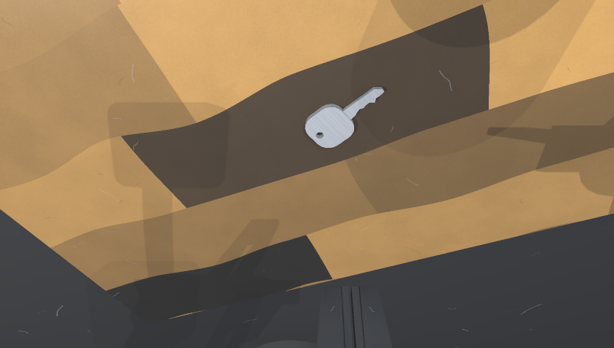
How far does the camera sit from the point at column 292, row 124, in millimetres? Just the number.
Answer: 212
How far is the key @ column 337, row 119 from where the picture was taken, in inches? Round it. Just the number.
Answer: 8
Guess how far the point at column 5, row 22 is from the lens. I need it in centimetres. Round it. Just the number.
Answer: 18
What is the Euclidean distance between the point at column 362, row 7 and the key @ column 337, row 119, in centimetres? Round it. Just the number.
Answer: 6
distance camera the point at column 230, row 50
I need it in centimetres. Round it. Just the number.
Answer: 19
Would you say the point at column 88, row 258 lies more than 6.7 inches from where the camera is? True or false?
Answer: true
